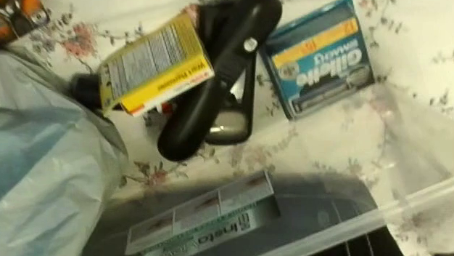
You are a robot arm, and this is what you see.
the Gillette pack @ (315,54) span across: 3.7 in.
